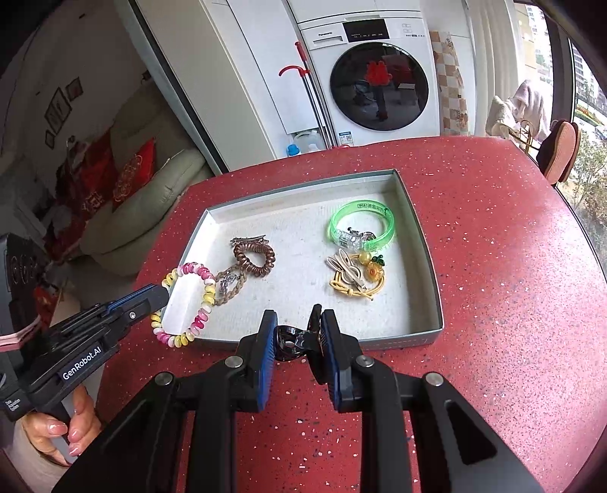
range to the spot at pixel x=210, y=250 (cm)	34
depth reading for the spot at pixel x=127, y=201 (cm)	97
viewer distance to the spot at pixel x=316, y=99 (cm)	84
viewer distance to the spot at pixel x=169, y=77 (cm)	67
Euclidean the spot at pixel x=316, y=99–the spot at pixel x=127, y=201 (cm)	106
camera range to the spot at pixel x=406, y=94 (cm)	85
